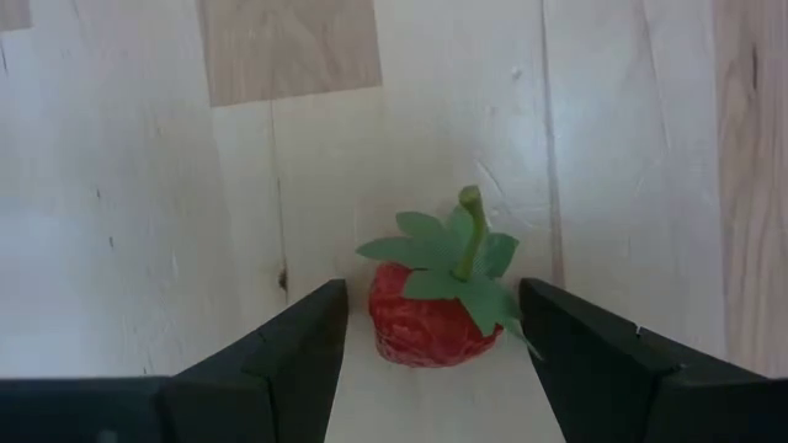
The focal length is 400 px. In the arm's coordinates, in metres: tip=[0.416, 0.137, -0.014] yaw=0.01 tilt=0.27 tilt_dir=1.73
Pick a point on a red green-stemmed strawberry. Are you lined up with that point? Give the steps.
Red green-stemmed strawberry: pixel (434, 313)
Going straight down, the gripper lands at: (433, 292)
Error right in the picture: about -0.001 m
Error up in the picture: about 0.000 m
Picture right, in the arm's axes = (cos(yaw), sin(yaw)) = (cos(0.01), sin(0.01)) = (1.000, 0.010)
Picture up, in the arm's axes = (-sin(yaw), cos(yaw)) = (-0.010, 1.000)
Move = error right * picture right + error up * picture up = -0.001 * (1.000, 0.010) + 0.000 * (-0.010, 1.000) = (-0.001, 0.000) m
New position = tip + move = (0.416, 0.137) + (-0.001, 0.000) = (0.415, 0.137) m
Length of the move = sqrt((-0.001)^2 + 0.000^2) = 0.001 m
Lined up (within 0.02 m)? 0.001 < 0.02, so yes
